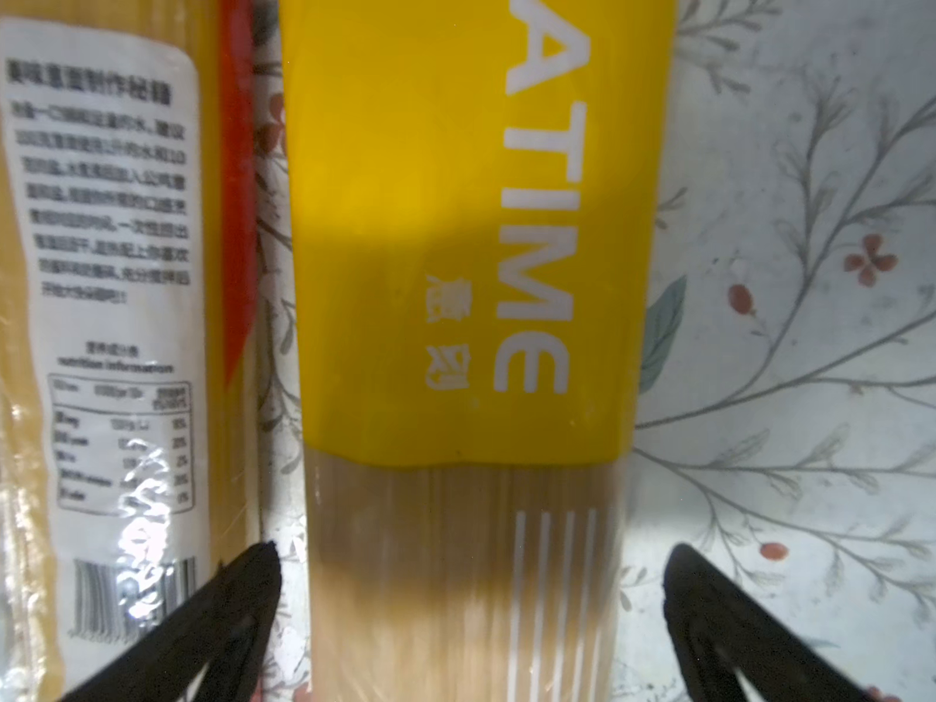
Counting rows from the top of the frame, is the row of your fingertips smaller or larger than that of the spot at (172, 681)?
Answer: smaller
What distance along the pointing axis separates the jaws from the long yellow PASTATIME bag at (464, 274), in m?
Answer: 0.013 meters
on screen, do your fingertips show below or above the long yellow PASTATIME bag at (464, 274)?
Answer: below
